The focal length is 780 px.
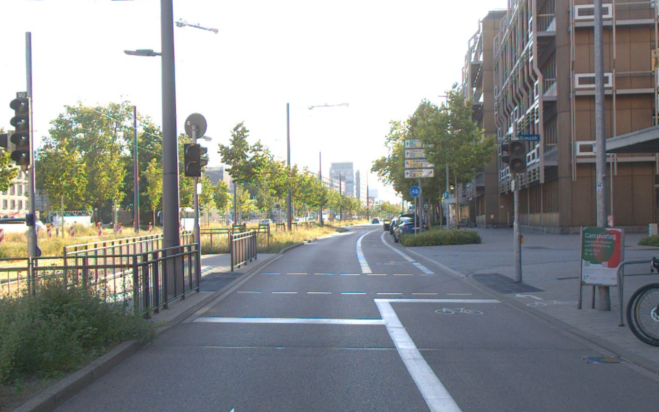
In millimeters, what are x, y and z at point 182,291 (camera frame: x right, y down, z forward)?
(-2649, 1463, 14136)

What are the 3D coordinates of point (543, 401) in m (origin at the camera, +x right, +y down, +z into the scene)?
(1.81, 1.57, 6.59)

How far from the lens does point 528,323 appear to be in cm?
1131

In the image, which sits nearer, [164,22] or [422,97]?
[164,22]

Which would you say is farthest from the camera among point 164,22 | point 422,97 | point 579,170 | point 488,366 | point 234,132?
point 422,97

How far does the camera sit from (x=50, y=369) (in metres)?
7.27

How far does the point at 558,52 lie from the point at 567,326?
42.6 m

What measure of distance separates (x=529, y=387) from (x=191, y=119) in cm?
1308

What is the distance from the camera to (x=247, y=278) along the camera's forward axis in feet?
62.3

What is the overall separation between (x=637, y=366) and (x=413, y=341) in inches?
102

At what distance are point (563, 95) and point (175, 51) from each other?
3939 cm

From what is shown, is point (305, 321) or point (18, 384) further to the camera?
point (305, 321)

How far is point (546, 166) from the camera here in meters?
53.2

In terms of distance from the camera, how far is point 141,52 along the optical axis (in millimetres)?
15336

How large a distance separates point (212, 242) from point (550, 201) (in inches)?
1199

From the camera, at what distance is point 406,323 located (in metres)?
11.2

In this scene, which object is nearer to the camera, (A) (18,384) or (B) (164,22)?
(A) (18,384)

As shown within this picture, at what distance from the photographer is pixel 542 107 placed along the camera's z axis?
5082 cm

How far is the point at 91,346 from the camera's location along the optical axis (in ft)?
27.1

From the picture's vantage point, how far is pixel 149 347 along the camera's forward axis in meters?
9.05

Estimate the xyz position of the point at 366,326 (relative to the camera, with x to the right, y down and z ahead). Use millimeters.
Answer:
(530, 1626, 11118)

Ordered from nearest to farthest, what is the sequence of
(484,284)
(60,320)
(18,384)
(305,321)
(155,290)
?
1. (18,384)
2. (60,320)
3. (305,321)
4. (155,290)
5. (484,284)

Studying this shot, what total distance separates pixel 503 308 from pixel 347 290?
160 inches
